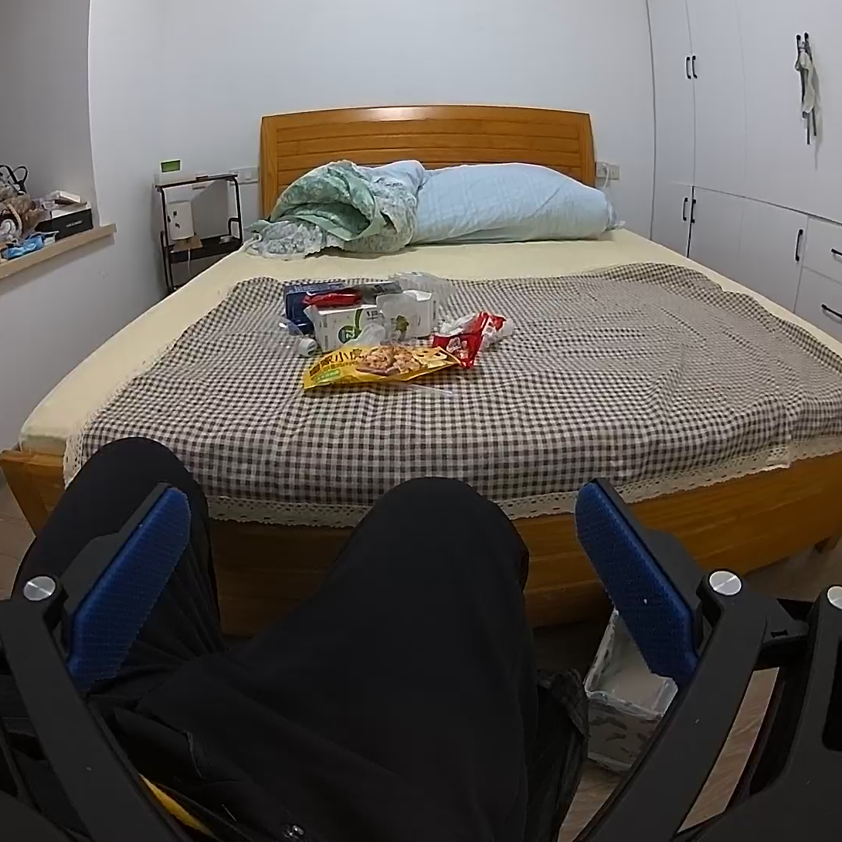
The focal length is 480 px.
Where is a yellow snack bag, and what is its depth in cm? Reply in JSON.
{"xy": [350, 365], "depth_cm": 68.0}
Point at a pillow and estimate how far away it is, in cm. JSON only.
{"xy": [509, 202], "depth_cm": 173.1}
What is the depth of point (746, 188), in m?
1.518
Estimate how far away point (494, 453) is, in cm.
55.6
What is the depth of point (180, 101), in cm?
217.0
